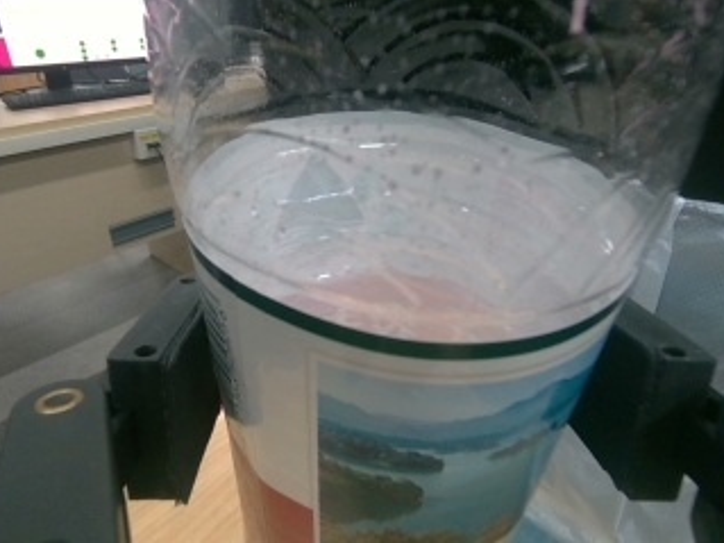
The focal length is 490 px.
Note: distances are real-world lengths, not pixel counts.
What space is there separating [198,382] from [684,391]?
73mm

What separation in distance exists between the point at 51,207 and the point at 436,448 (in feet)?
4.88

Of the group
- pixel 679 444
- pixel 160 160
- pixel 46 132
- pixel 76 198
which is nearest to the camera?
pixel 679 444

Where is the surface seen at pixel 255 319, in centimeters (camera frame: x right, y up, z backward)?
(-1.3, -0.6, -5.8)

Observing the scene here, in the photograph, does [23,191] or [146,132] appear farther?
[146,132]

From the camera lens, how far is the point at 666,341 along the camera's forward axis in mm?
76

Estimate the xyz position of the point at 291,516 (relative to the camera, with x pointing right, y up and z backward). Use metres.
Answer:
(-0.011, -0.036, -0.073)

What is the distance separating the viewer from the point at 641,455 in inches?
3.03

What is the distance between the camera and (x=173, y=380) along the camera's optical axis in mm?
69

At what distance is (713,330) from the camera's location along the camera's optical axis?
323 mm

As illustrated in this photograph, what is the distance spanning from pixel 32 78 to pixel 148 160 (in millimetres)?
534

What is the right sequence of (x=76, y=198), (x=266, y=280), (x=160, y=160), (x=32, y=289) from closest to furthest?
(x=266, y=280), (x=76, y=198), (x=160, y=160), (x=32, y=289)

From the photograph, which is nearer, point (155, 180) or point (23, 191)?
point (23, 191)

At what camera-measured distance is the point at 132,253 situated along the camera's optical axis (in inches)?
86.13

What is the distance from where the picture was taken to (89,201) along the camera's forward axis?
1341 millimetres

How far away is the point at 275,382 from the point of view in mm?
61

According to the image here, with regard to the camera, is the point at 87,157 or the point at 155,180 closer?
the point at 87,157

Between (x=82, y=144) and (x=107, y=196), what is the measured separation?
6.42 inches

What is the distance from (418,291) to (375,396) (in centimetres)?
1.4

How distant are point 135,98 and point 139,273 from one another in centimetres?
80.7

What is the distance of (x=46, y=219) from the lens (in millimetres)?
1270

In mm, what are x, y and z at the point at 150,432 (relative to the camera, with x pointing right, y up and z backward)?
(-31, -24, -70)

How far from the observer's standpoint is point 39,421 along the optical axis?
5.9 centimetres
